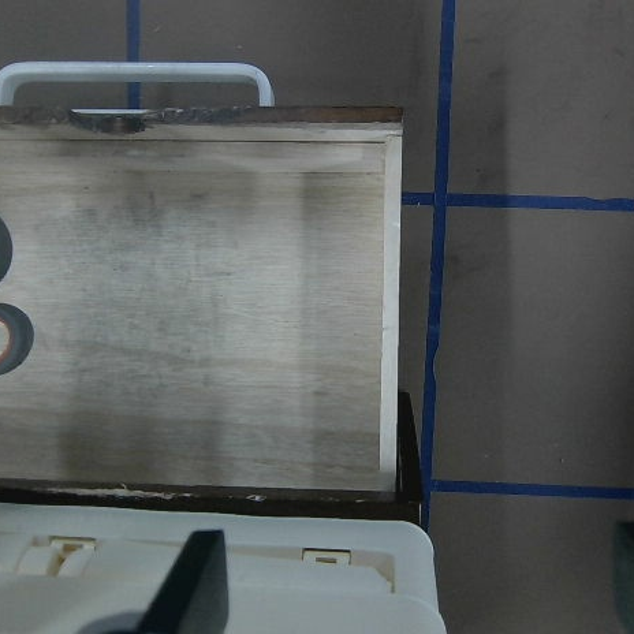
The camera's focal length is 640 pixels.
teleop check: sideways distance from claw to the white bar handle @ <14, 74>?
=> 21.7 centimetres to the left.
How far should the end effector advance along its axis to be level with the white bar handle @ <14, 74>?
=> About 22.0 centimetres.
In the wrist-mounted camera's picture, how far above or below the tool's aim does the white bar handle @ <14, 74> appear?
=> 17.0 centimetres up.
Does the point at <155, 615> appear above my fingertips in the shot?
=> No.
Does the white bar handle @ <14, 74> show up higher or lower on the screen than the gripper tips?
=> Higher.
